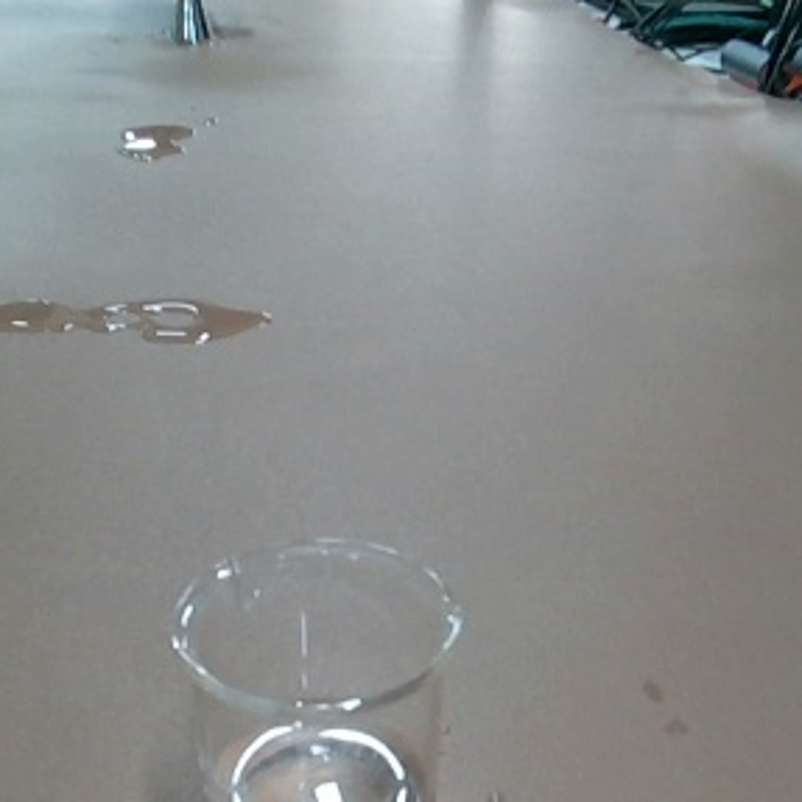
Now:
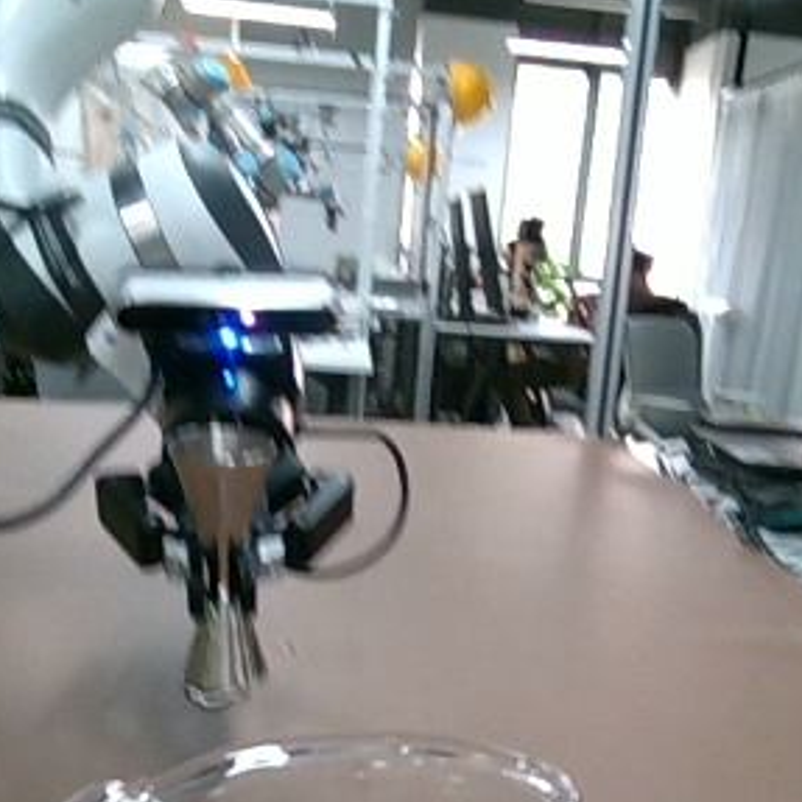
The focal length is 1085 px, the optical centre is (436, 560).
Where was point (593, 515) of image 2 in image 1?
[486, 28]
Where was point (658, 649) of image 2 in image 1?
[566, 112]
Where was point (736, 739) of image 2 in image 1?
[648, 162]
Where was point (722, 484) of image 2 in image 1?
[611, 3]
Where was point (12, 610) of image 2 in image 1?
out of view
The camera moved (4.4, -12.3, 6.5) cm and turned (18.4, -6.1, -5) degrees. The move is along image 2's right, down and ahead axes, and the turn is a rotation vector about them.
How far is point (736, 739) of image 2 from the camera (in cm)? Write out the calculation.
Same point in image 1: (648, 162)
Lens distortion: small
With the camera's turn undone = (648, 162) rotated by (-18.4, 6.1, 5) degrees = (773, 545)
Parallax in y = 545 - 739 = -194 px
Pixels from centre = 545 - 560 = -15 px
Depth = (focal length * move down - pixels from centre * move ahead) / parallax = (1085 * (-12.3) - (-15) * 6.5) / (-194) = (-13345.5 - (-97.5)) / (-194) = -13248 / (-194) = 68.3 cm
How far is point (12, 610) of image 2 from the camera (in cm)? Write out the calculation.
Same point in image 1: out of view, so can't triangulate
Estimated depth ≈ 79.1 cm
